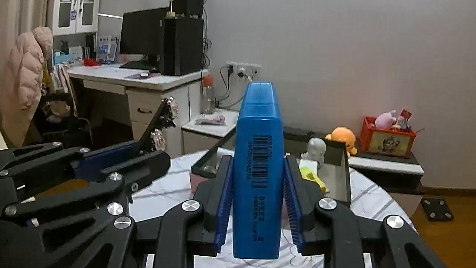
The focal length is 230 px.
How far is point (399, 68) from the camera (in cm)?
123.2
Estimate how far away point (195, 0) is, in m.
1.320
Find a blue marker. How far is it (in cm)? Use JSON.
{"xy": [258, 169], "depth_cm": 10.5}
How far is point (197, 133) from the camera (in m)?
1.313
